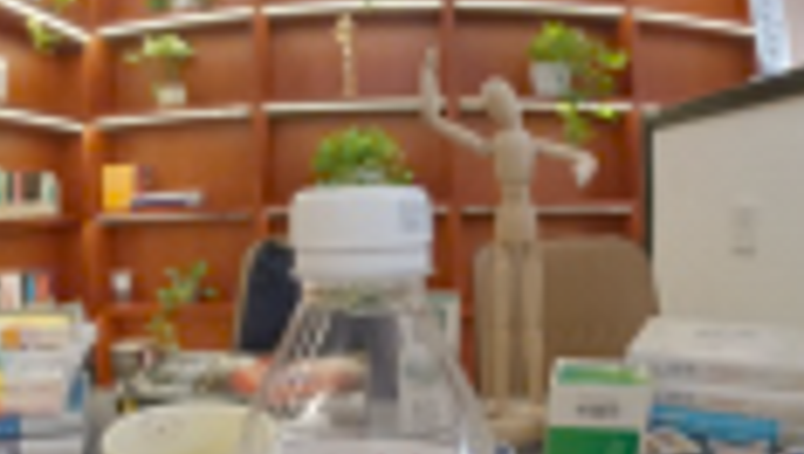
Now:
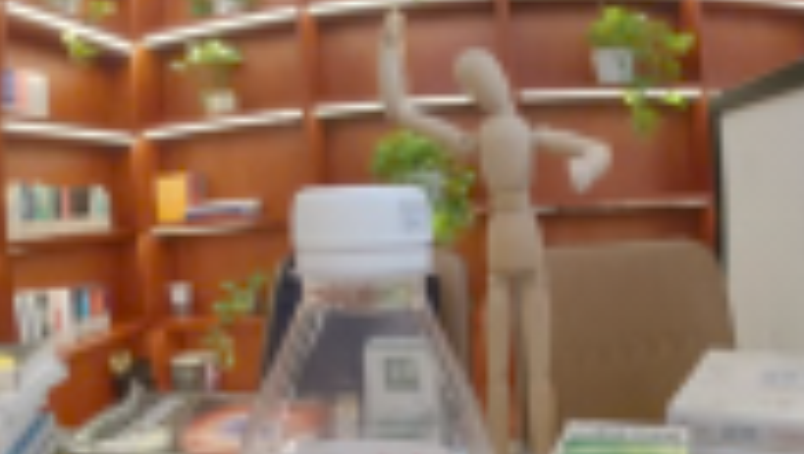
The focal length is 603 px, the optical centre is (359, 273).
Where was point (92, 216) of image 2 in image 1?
[42, 202]
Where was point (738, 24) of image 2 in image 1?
[672, 44]
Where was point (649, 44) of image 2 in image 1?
[586, 61]
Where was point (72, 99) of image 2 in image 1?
[28, 85]
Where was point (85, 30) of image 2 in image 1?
[47, 18]
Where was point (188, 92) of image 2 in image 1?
[140, 84]
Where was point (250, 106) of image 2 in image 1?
[200, 100]
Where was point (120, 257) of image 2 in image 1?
[65, 243]
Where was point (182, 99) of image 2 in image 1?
[133, 90]
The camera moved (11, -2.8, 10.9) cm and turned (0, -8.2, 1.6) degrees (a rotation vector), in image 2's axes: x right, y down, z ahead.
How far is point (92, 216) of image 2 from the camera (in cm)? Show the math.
Match in image 1: (42, 202)
Lens distortion: too large to triangulate
Estimated depth ≈ 231.6 cm
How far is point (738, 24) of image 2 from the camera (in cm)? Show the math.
Match in image 1: (672, 44)
Lens distortion: too large to triangulate
Estimated depth ≈ 202.6 cm
